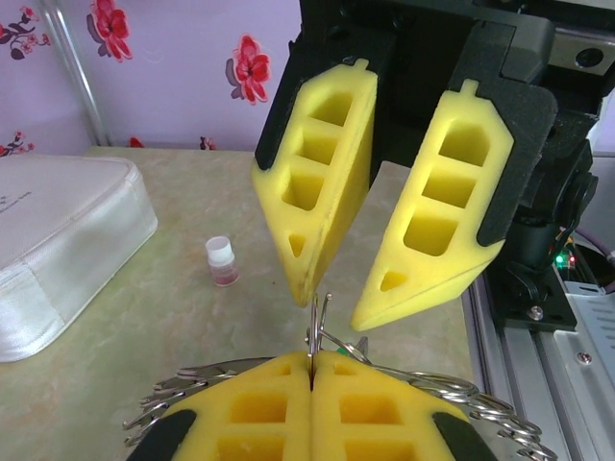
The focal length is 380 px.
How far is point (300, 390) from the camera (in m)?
0.071
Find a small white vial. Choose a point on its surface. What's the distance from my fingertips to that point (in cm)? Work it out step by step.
Where the fingertips would meet: pixel (311, 348), depth ≈ 9.5 cm
Small white vial: pixel (221, 256), depth ≈ 39.6 cm
Ahead = object depth - fingertip depth = 39.6 - 9.5 = 30.1 cm
Right of the fingertips ≈ -9.1 cm
Down from the fingertips ≈ -0.2 cm
Straight-line distance = √(ahead² + right² + down²) = √(30.1² + (-9.1)² + (-0.2)²) = 31.4 cm
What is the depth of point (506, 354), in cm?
33.0
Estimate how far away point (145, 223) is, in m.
0.489
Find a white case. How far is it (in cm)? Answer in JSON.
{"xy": [78, 215], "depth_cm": 39.1}
